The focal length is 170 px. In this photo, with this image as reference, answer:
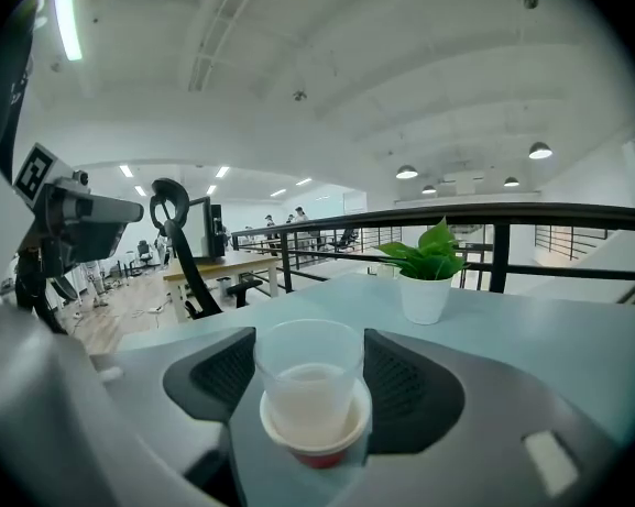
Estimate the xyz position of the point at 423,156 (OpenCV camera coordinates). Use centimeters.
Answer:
(340.3, -305.8, 439.9)

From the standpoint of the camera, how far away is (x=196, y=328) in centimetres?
31.5

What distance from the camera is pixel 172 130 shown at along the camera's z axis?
1.648 metres

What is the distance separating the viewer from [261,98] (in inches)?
91.59

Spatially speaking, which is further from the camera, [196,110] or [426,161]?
[426,161]

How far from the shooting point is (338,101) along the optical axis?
8.901 feet

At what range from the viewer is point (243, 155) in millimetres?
2648

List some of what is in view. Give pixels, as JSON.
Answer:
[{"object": "paper cup", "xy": [314, 450]}, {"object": "clear cup", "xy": [309, 366]}]

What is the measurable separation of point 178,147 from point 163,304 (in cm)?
253.0

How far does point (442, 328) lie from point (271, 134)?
12.414 ft

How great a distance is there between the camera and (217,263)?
1142 mm

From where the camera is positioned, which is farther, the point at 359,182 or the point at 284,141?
the point at 359,182

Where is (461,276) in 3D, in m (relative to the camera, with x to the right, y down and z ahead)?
(6.167, 1.010, 5.907)

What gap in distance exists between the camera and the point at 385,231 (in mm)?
6717

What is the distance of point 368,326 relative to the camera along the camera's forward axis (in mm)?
325

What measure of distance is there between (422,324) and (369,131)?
16.020 ft

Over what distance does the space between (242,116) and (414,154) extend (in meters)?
4.904

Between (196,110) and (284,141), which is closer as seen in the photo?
(196,110)
